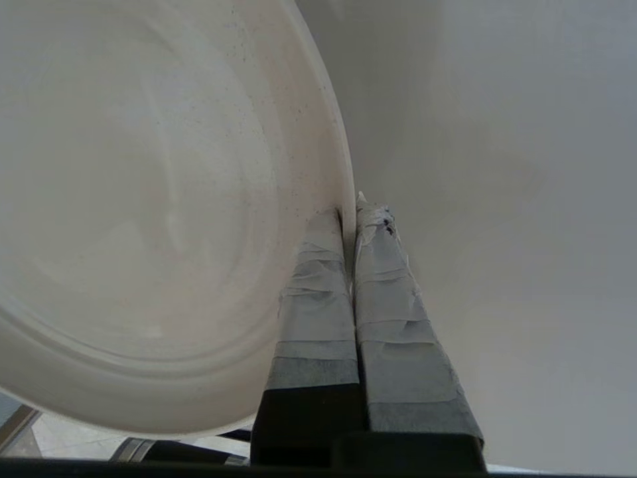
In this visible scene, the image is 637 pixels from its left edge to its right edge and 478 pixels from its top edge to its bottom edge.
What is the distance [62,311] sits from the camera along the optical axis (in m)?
0.203

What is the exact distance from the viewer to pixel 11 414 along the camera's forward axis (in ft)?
3.484

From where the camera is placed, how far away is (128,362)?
20.8 centimetres

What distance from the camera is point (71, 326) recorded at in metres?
0.204

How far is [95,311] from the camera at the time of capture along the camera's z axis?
0.204 meters
